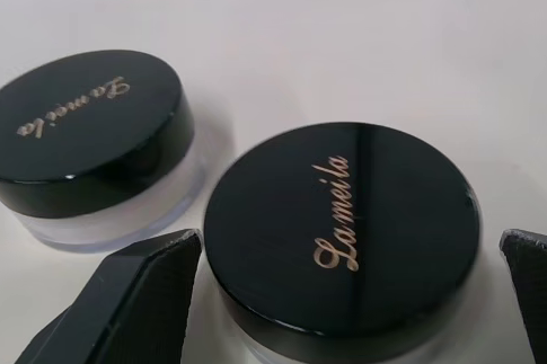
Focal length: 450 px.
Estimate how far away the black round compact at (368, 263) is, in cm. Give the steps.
True size ≈ 4.8 cm
Edge pixels: (210, 202), (459, 299)
Size in pixels = √((459 − 210)² + (299 − 202)²) = 267 px
Distance from the camera = focal length × true size / size in pixels = 450 × 4.8 / 267 = 8.1 cm
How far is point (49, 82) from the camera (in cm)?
11.4
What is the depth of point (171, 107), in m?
0.105
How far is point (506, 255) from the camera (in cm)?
9.8
